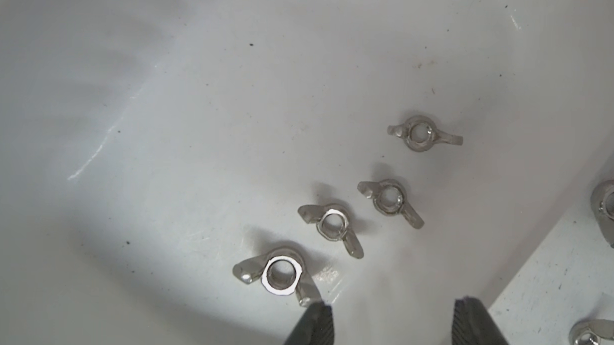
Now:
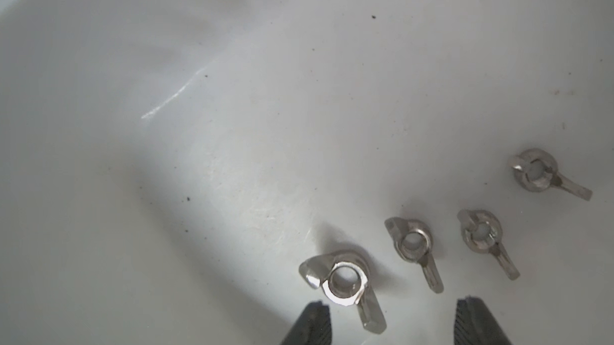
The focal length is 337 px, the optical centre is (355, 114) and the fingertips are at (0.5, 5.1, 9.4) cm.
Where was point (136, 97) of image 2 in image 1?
[57, 165]
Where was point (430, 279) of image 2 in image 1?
[350, 249]
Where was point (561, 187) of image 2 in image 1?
[440, 141]
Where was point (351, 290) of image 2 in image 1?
[289, 280]
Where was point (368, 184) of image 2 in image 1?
[283, 185]
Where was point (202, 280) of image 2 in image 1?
[155, 304]
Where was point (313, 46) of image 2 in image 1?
[205, 81]
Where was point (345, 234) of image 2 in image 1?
[274, 233]
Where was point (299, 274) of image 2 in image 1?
[237, 278]
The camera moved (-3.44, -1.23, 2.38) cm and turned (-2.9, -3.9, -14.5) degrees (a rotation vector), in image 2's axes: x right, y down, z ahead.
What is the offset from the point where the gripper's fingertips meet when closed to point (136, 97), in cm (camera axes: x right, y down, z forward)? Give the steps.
Match in image 1: (57, 165)
Lens distortion: small
Corrected for the turn = (57, 165) rotated by (2.9, 3.9, 14.5) degrees = (95, 77)
Parallax in x = 95 - 136 = -41 px
Pixels from centre = 95 - 355 = -260 px
Depth = (focal length * move right - pixels from centre * move ahead) / parallax = (337 * (-3.44) - (-260) * 2.38) / (-41) = (-1159.28 - (-618.8)) / (-41) = -540.48 / (-41) = 13.2 cm
Right of the camera = (x - centre x) * depth / focal length = (136 - 355) * 13.2 / 337 = -8.6 cm
Down from the camera = (y - centre y) * depth / focal length = (97 - 114) * 13.2 / 337 = -0.7 cm
Offset = (right, down, depth) - fingertips = (-8.6, -0.7, 13.2) - (0.5, 5.1, 9.4) = (-9.1, -5.8, 3.8) cm
Between the fingers? no
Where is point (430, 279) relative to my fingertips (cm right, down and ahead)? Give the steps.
Match in image 1: (350, 249)
Lens distortion: small
Corrected for the turn = (350, 249) rotated by (2.9, 3.9, 14.5) degrees = (342, 227)
Parallax in x = 342 - 430 = -88 px
Pixels from centre = 342 - 355 = -13 px
Depth = (focal length * move right - pixels from centre * move ahead) / parallax = (337 * (-3.44) - (-13) * 2.38) / (-88) = (-1159.28 - (-30.94)) / (-88) = -1128.34 / (-88) = 12.8 cm
Right of the camera: about 2.8 cm
Down from the camera: about 5.9 cm
Offset = (right, down, depth) - fingertips = (2.8, 5.9, 12.8) - (0.5, 5.1, 9.4) = (2.3, 0.8, 3.4) cm
Between the fingers? no
